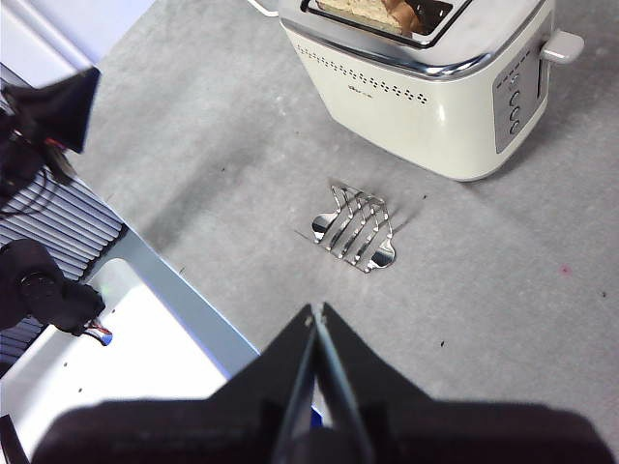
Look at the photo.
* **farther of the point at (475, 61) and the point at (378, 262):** the point at (378, 262)
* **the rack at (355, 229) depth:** 0.502 m
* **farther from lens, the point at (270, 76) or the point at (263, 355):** the point at (270, 76)
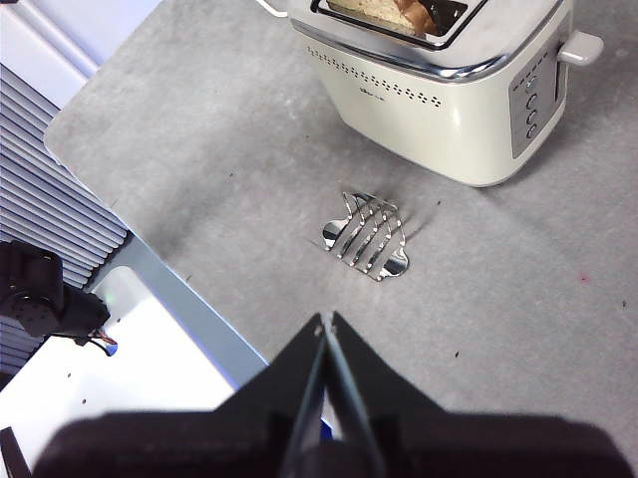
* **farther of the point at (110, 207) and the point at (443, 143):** the point at (110, 207)
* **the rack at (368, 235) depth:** 0.503 m
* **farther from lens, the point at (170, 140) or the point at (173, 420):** the point at (170, 140)
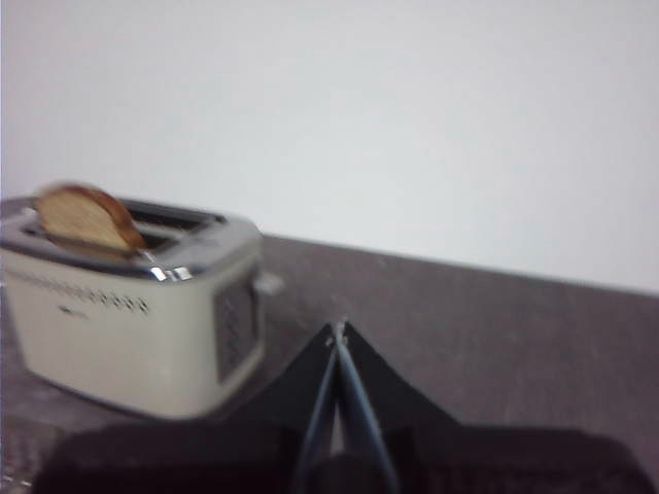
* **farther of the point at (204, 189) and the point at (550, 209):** the point at (204, 189)
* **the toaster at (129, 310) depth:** 0.398 m
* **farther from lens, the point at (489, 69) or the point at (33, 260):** the point at (489, 69)
